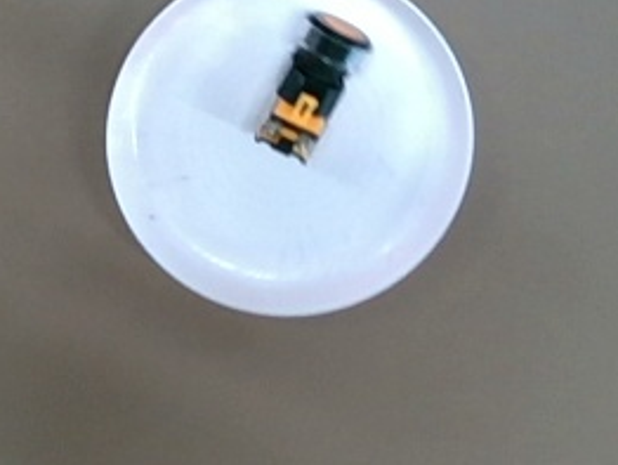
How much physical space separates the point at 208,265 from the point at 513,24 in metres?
0.200

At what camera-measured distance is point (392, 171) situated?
0.488 metres

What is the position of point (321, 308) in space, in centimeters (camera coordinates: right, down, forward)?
(0.6, 4.0, 49.7)

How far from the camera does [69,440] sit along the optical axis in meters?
0.527

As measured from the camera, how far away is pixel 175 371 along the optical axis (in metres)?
0.517

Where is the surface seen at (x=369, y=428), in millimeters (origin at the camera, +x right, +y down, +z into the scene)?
(32, 111, 536)

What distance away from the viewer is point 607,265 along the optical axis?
1.683ft

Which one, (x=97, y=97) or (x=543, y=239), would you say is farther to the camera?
(x=543, y=239)

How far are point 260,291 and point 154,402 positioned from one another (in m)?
0.093

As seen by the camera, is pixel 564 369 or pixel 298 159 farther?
pixel 564 369

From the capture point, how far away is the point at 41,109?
1.523ft

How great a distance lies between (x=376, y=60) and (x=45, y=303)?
0.223 meters

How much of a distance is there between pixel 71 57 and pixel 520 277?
266mm

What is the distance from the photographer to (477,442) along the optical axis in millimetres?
544

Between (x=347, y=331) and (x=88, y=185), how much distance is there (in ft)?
0.537

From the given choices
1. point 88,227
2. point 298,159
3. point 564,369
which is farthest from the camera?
point 564,369

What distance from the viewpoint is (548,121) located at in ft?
1.590

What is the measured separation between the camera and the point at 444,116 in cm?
47.5

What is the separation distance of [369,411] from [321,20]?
22.5 cm

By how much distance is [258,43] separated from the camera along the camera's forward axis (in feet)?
1.508

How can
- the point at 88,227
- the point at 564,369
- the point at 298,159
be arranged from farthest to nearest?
the point at 564,369 → the point at 88,227 → the point at 298,159

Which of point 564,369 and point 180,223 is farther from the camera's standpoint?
point 564,369

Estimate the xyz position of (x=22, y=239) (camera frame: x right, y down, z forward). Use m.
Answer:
(-0.157, 0.004, 0.486)
